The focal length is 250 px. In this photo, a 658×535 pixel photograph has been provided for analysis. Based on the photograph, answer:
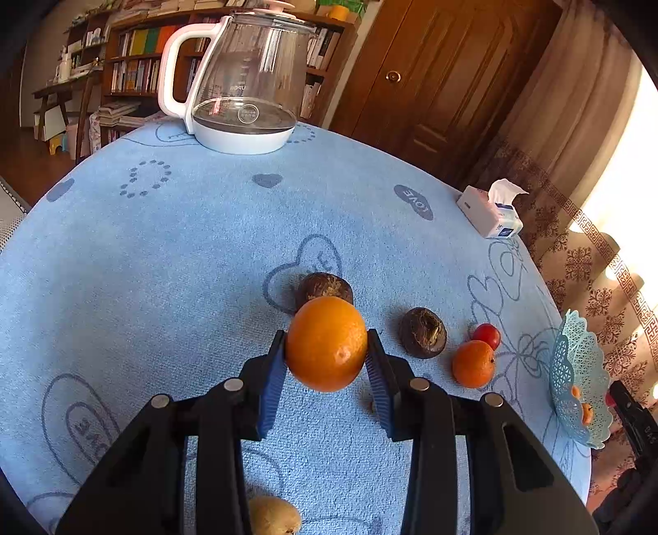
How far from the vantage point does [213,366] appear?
0.126m

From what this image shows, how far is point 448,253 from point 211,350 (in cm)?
27.4

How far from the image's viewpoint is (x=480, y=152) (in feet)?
3.513

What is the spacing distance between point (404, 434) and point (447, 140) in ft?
4.689

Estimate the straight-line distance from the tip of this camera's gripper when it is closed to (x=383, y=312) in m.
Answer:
0.079

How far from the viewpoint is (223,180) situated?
227 millimetres

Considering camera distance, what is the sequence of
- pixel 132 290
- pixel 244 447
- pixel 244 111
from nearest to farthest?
pixel 244 447 < pixel 132 290 < pixel 244 111

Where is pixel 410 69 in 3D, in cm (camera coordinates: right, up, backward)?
(41.5, 99.9, -90.4)

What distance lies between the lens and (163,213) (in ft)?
0.573

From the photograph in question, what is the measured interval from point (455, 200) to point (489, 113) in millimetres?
1076

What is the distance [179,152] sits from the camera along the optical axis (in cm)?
23.2

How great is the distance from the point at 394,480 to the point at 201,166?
31.9 cm

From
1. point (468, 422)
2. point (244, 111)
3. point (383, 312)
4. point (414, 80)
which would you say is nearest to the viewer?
point (468, 422)

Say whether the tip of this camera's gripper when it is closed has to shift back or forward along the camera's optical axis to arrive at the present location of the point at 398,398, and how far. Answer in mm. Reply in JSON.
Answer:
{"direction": "back", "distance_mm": 59}

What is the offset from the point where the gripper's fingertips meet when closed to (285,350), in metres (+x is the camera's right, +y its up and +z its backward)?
(-0.017, 0.001, 0.025)

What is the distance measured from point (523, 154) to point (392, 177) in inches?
33.71

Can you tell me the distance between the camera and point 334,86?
996 mm

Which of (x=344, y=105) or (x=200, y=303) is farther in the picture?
(x=344, y=105)

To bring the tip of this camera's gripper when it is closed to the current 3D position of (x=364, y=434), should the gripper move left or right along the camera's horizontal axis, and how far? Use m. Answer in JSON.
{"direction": "right", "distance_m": 0.024}

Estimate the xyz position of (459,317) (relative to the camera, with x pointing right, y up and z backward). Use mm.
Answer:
(132, -45, -222)

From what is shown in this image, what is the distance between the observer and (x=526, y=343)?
0.771ft

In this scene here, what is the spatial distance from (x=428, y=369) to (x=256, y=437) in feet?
0.500

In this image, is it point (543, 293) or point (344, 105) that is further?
point (344, 105)

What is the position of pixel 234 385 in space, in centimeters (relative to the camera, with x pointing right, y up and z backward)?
(-3.0, -3.7, -7.3)

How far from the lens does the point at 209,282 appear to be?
0.516ft

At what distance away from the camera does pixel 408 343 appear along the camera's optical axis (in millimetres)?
172

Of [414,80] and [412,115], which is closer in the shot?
[414,80]
